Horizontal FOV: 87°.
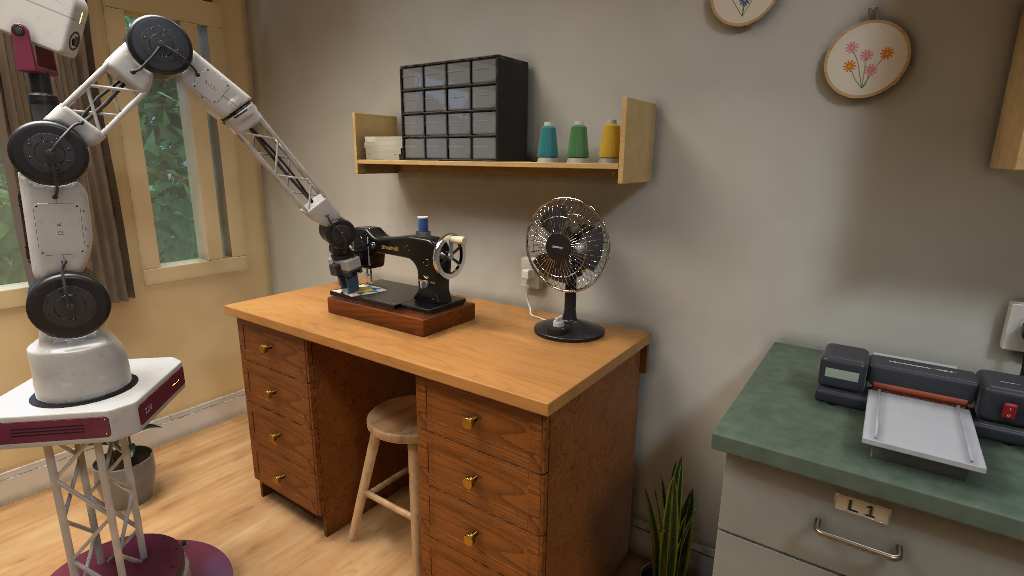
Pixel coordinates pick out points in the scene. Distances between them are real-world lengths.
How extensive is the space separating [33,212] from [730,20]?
1653 millimetres

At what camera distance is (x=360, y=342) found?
1494 millimetres

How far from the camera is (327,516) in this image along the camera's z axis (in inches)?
71.64

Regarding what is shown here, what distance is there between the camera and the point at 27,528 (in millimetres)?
1863

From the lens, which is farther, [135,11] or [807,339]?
[135,11]

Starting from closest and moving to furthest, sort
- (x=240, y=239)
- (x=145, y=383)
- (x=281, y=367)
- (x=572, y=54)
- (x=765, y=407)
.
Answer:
1. (x=765, y=407)
2. (x=145, y=383)
3. (x=572, y=54)
4. (x=281, y=367)
5. (x=240, y=239)

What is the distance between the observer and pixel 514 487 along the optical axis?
1270 mm

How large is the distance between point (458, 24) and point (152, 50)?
0.922 meters

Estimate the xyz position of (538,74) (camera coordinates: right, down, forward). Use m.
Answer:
(0.082, -0.661, 1.669)

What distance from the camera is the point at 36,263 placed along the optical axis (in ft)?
3.897

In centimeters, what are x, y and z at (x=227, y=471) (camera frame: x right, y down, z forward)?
(-116.6, 75.2, 221.1)

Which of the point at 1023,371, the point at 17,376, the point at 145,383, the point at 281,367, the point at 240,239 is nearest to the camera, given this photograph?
the point at 1023,371

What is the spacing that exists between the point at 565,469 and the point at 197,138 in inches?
84.11

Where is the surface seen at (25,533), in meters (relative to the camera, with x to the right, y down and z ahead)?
(-1.658, 0.837, 1.838)

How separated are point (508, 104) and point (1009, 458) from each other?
54.10 inches

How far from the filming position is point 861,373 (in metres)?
1.012

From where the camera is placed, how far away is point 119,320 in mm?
2214

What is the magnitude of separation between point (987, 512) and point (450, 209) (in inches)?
64.11

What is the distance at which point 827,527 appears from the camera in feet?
2.907

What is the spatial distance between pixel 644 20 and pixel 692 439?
47.05 inches

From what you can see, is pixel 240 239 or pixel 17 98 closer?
pixel 17 98

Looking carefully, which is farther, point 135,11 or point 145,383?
point 135,11

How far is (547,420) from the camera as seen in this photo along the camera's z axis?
1.185 m
